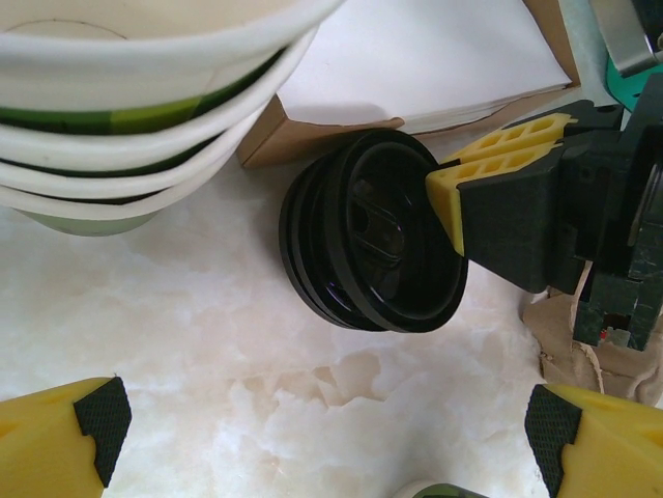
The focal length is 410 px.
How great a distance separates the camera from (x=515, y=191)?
14.8 centimetres

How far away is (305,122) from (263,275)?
77 millimetres

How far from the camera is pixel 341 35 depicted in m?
0.19

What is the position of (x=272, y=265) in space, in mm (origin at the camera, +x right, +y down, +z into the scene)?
(-26, 6, 205)

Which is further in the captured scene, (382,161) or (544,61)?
(544,61)

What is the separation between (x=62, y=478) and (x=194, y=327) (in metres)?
0.11

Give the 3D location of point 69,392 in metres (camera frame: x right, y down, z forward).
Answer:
(-0.052, 0.029, 0.083)

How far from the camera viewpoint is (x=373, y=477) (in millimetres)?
214

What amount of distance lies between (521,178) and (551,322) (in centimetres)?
14.2

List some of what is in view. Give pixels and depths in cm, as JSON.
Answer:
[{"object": "black lid", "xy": [378, 244], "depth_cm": 19.9}, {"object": "counter", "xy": [207, 342], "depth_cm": 18.6}]

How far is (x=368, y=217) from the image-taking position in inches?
7.77

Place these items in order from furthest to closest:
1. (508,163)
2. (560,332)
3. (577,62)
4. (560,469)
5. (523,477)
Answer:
(577,62), (523,477), (560,332), (508,163), (560,469)

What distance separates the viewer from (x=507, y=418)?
0.26 meters

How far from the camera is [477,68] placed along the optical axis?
0.23 metres

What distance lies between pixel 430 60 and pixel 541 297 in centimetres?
18.2

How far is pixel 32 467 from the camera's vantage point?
0.07 metres

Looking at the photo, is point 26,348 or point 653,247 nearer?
point 653,247

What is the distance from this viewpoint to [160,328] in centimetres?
17.8
